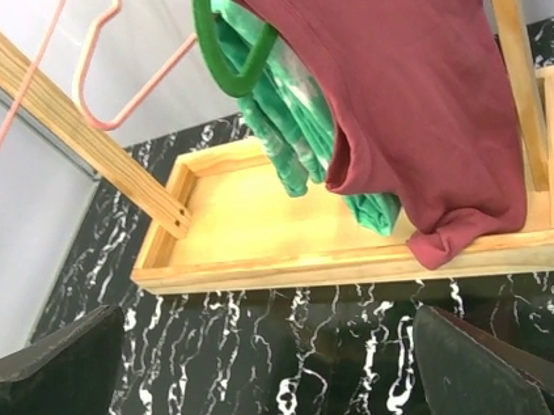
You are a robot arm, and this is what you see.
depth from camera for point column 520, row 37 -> ~413 millimetres.
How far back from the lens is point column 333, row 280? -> ~615 millimetres.
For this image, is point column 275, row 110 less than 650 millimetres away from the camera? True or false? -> True.
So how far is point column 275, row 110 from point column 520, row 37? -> ~203 millimetres.
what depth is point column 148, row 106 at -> ~987 millimetres.
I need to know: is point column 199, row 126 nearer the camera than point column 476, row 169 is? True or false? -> False.
